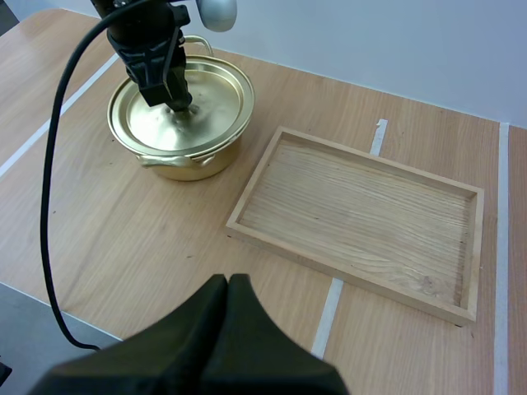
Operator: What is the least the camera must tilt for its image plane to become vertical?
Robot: ~59 degrees
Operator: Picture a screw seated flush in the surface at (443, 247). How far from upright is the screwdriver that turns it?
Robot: ~0 degrees
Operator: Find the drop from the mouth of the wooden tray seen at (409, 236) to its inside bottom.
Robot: ~1.6 cm
